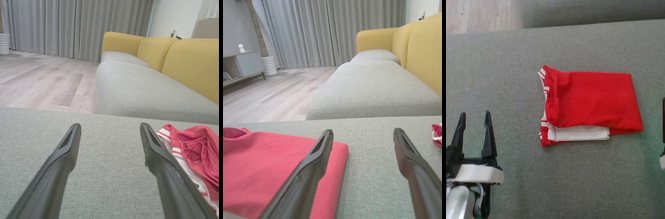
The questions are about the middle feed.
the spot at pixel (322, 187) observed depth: 0.17 m
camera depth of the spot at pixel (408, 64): 1.28 m
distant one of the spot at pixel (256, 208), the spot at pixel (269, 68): the spot at pixel (269, 68)
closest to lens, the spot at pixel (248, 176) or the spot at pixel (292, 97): the spot at pixel (248, 176)
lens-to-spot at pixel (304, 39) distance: 3.67 m
